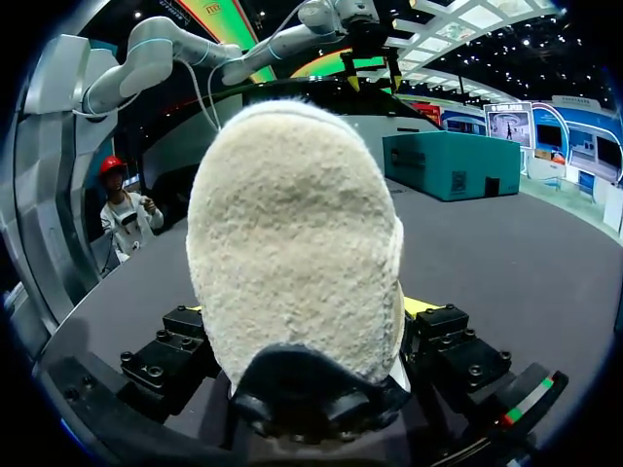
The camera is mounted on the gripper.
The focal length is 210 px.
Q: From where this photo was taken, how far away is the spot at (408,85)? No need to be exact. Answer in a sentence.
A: It's about 4.4 m away.
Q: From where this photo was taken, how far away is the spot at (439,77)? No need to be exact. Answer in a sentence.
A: It's about 4.1 m away.
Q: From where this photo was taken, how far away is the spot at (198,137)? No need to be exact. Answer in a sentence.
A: It's about 2.3 m away.
